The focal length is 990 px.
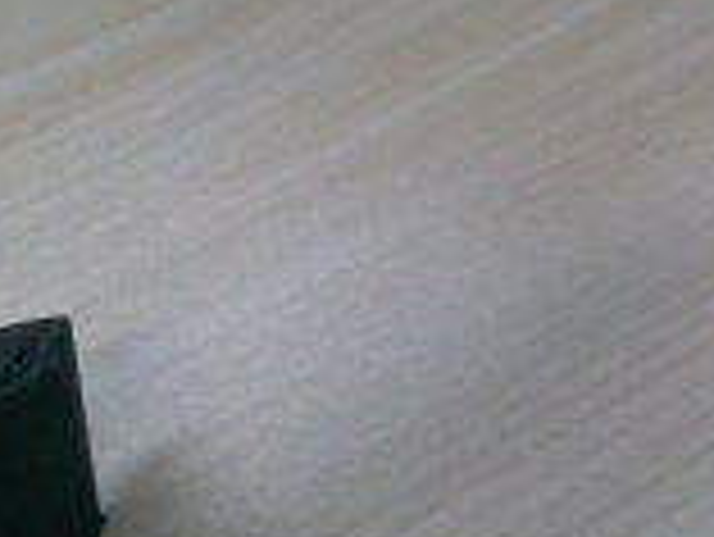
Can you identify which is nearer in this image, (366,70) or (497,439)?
(497,439)

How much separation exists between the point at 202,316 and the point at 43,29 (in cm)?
4.8

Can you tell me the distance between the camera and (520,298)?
0.352ft

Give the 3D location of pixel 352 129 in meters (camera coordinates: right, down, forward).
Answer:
(0.000, -0.017, 0.121)

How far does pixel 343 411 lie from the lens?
0.341ft

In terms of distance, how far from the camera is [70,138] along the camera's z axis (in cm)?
12.5

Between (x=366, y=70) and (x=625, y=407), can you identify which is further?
(x=366, y=70)

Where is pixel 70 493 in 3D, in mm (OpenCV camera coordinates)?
(-23, 19, 84)

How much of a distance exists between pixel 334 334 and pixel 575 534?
0.109ft

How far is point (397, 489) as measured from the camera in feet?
0.326

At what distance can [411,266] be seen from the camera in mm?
111

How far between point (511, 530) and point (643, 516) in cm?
1.3

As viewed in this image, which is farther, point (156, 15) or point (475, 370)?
point (156, 15)

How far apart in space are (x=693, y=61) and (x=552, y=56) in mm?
17

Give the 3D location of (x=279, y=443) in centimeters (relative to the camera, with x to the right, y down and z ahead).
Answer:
(-0.8, 1.8, 10.3)

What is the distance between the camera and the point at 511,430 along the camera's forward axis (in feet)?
0.330

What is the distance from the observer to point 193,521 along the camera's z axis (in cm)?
10.1

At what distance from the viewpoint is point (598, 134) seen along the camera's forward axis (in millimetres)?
116

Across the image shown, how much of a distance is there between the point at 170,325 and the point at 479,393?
0.035 metres

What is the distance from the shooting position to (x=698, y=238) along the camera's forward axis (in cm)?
10.8

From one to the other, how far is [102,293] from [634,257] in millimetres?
59
